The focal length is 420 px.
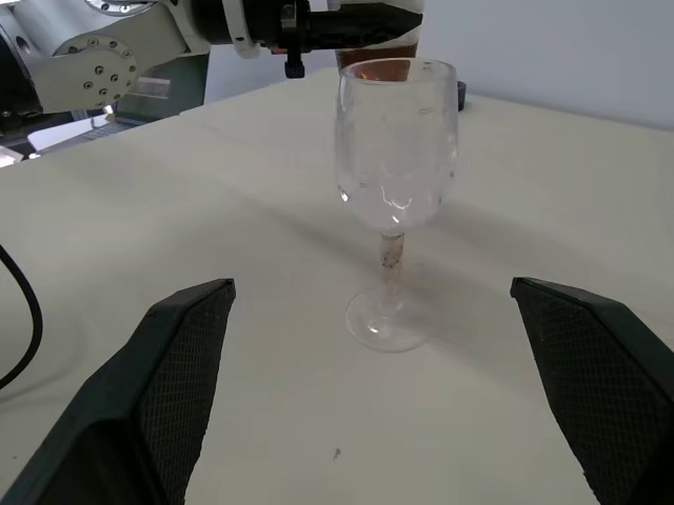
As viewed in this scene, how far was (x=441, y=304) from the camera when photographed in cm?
31.0

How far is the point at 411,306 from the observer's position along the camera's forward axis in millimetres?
311

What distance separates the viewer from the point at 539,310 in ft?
0.299

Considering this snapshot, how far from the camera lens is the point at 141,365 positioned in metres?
0.062

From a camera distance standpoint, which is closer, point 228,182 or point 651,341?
point 651,341

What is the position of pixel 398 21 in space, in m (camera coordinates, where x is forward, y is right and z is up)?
(0.257, 0.040, 0.146)

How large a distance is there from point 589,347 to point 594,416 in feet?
0.038

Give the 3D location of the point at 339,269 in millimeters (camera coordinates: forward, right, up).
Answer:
(350, 5, -13)

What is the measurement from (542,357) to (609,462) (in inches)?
0.97

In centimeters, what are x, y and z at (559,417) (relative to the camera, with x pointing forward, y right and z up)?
(8.2, 4.5, -3.3)

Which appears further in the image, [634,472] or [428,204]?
[428,204]

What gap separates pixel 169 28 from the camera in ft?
0.865

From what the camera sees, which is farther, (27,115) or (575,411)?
(27,115)

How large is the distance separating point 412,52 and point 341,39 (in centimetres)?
5.4

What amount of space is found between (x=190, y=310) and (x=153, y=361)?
0.014 meters

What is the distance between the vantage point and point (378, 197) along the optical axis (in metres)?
0.216

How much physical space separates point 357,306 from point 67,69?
0.246 meters

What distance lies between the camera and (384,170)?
0.206 m

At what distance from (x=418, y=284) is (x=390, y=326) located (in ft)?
0.168

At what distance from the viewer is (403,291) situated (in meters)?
0.324

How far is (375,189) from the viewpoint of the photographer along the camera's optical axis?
21.4 cm

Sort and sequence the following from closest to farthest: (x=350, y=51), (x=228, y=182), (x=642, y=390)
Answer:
(x=642, y=390)
(x=350, y=51)
(x=228, y=182)

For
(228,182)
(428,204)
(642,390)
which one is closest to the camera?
(642,390)
